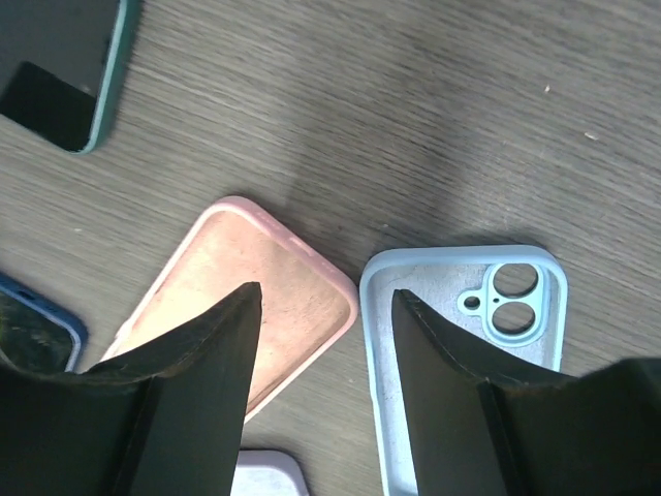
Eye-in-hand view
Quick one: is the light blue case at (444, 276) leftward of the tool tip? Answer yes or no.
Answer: No.
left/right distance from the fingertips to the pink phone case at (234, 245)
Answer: Left: 3.8 cm.
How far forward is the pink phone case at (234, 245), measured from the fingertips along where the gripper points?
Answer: 2.8 cm.
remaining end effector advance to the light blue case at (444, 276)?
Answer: 1.2 cm.
